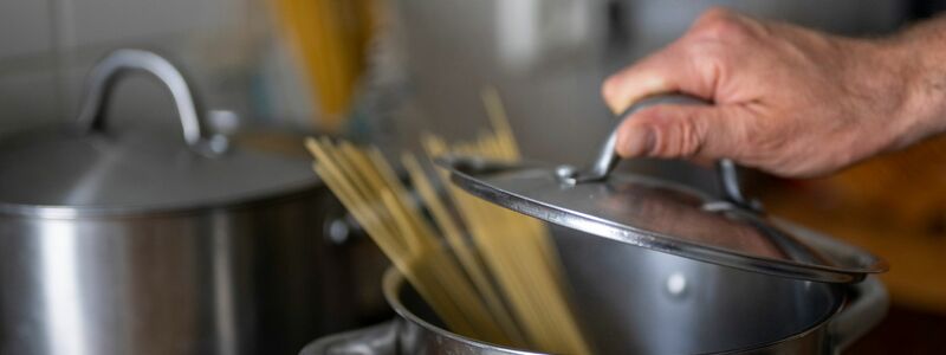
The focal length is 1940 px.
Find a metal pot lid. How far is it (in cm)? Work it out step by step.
Position in the image: (662, 215)
Endpoints: (439, 162), (886, 269)
Size in pixels = sqrt((886 - 439)**2 + (269 - 162)**2) = 460 px
Real size ~ 22.6 cm
Distance = focal length * real size / size in pixels = 1940 * 22.6 / 460 = 95.3 cm
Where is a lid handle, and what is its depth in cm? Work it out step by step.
Position in the image: (611, 157)
Endpoints: (559, 167), (737, 172)
Size in pixels = sqrt((737 - 559)**2 + (172 - 167)**2) = 178 px
Real size ~ 9.2 cm
Distance = focal length * real size / size in pixels = 1940 * 9.2 / 178 = 100.3 cm
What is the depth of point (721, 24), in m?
1.048
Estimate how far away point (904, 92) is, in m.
1.067
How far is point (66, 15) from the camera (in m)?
1.296
